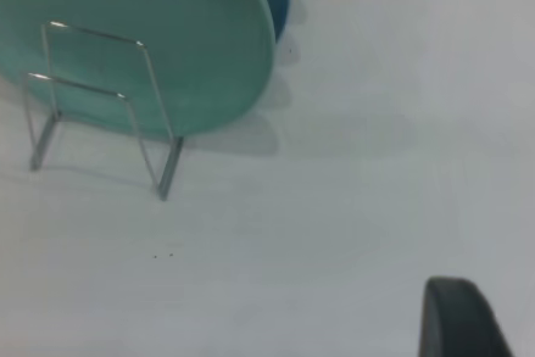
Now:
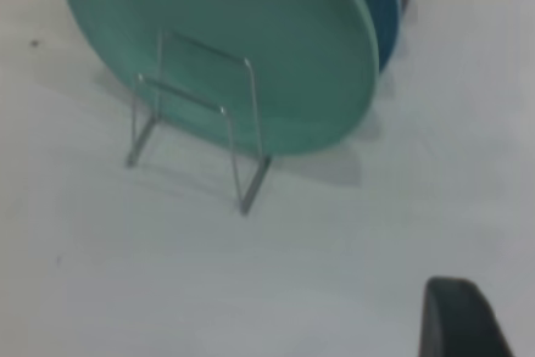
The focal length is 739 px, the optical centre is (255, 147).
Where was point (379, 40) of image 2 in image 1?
[272, 8]
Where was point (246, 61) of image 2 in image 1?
[141, 44]
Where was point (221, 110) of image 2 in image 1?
[118, 95]
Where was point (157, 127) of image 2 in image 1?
[59, 125]
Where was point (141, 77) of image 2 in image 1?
[32, 75]
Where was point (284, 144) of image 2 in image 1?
[193, 124]
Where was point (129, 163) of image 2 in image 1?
[33, 166]
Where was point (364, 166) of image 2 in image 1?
[277, 135]
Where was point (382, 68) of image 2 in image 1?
[278, 35]
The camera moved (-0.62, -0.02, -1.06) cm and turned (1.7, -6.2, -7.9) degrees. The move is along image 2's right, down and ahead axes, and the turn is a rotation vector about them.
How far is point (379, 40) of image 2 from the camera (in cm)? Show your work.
Same point in image 1: (272, 8)
Lens distortion: small
With the camera's turn undone = (272, 8) rotated by (-1.7, 6.2, 7.9) degrees = (370, 38)
Shift in x = 370 - 379 = -9 px, too small to triangulate
Depth by eye ≈ 41.9 cm
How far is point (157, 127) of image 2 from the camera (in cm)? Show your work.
Same point in image 1: (59, 125)
Lens distortion: small
With the camera's turn undone = (59, 125) rotated by (-1.7, 6.2, 7.9) degrees = (146, 126)
Shift in x = 146 - 157 = -11 px
Pixels from centre = 146 - 255 = -109 px
Depth = (focal length * move right - pixels from centre * move ahead) / shift = (739 * (-0.62) - (-109) * (-1.06)) / (-11) = (-458.18 - 115.54) / (-11) = -573.72 / (-11) = 52.2 cm
